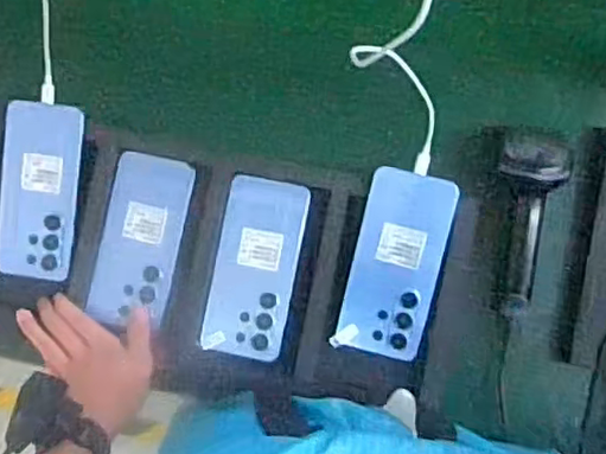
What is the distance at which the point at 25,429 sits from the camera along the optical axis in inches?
22.23

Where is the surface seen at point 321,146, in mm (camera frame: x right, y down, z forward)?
(18, -75, 697)

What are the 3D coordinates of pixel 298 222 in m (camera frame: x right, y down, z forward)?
(-0.004, -0.004, 0.708)

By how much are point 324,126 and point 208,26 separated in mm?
140

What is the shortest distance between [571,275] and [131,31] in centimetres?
45.3

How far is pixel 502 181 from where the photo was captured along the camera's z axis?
65.4 cm

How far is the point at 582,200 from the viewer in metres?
0.659

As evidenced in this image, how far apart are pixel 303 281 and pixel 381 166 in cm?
13.1

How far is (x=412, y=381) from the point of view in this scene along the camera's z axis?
0.685 m

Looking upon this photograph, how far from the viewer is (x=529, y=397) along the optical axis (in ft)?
2.166

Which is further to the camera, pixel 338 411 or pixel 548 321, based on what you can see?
pixel 548 321

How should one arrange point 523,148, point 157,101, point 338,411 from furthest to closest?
point 157,101
point 523,148
point 338,411

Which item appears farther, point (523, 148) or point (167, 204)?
point (167, 204)

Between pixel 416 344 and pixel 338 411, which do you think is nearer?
pixel 338 411

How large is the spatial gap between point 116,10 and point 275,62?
0.150 m

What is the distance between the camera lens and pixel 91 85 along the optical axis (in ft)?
2.311

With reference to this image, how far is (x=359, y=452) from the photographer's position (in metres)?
0.423

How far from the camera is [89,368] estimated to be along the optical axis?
2.192 feet

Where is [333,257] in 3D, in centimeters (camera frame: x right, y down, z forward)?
(2.9, 2.9, 70.1)

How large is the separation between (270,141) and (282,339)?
0.187m

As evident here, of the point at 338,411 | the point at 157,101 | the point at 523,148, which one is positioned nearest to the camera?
the point at 338,411

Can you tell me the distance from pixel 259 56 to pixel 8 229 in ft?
0.962

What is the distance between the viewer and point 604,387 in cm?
63.2
